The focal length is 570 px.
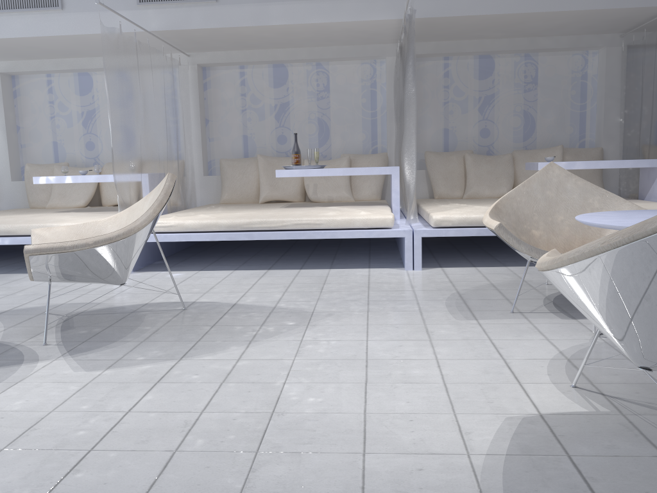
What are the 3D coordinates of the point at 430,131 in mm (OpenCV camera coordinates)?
(1099, -1245, 6151)

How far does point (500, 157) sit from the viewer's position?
5.85 metres

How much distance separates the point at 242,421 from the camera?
1.75 meters

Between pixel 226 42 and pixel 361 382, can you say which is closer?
pixel 361 382

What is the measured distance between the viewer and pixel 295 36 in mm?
5436

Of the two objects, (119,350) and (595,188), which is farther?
(595,188)

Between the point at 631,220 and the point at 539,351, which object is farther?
the point at 539,351

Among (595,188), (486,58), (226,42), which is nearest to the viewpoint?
(595,188)

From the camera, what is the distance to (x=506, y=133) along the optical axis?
6094 mm

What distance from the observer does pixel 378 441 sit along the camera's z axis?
5.23 ft

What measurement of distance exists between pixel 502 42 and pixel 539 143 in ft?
3.70

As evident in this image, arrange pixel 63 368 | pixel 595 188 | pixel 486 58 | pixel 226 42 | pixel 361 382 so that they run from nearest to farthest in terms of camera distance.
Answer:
pixel 361 382
pixel 63 368
pixel 595 188
pixel 226 42
pixel 486 58

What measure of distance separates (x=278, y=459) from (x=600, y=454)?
846mm

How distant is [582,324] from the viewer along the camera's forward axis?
2670mm

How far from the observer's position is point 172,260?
16.2 ft

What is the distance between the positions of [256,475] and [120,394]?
30.6 inches

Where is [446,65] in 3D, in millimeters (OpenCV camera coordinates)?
(1251, -1919, 6046)

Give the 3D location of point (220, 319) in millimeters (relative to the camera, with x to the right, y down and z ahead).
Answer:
(-560, 377, 2945)

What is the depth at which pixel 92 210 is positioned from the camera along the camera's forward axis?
5.55 m

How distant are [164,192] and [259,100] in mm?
3577

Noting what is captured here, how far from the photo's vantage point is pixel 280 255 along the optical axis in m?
5.05

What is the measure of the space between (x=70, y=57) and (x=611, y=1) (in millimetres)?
5286

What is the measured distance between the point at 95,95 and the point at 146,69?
6.12 feet
